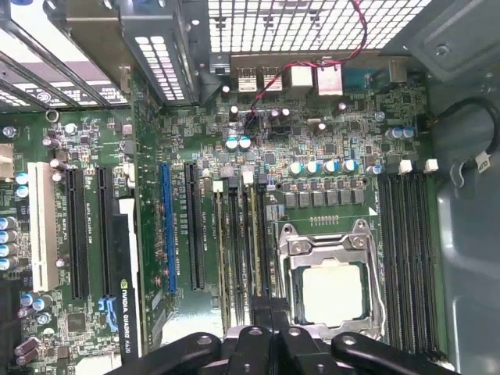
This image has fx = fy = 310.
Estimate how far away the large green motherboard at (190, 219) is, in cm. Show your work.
Physical size ≈ 27.8 cm
Opposite edges: (57, 228), (432, 205)
Apparent size = √((432 − 57)² + (228 − 205)²) = 376 px
Distance = focal length × physical size ÷ apparent size = 310 × 27.8 ÷ 376 = 22.9 cm
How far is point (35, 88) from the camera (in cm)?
18.4
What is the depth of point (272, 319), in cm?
13.7
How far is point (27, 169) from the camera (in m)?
0.21
